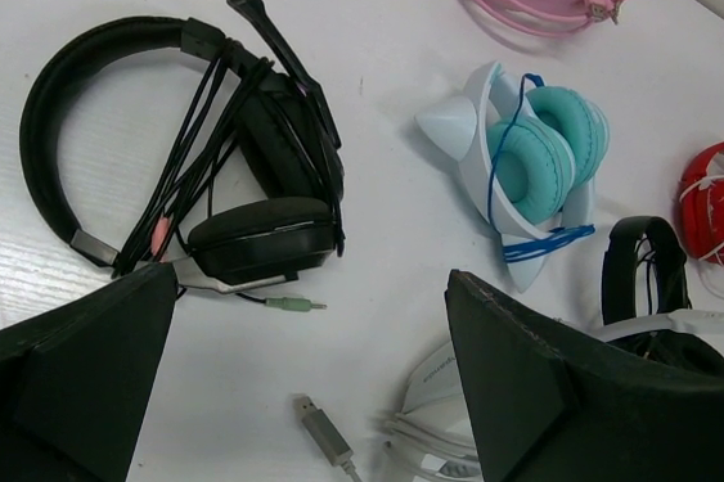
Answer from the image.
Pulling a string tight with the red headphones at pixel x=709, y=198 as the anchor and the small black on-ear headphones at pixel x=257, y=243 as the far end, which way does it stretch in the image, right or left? left
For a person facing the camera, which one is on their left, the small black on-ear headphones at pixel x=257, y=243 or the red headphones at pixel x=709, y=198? the red headphones
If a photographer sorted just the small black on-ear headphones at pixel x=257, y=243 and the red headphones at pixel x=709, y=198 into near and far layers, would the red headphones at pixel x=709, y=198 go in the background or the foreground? the background
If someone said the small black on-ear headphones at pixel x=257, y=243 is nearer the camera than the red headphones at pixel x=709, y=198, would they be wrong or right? right
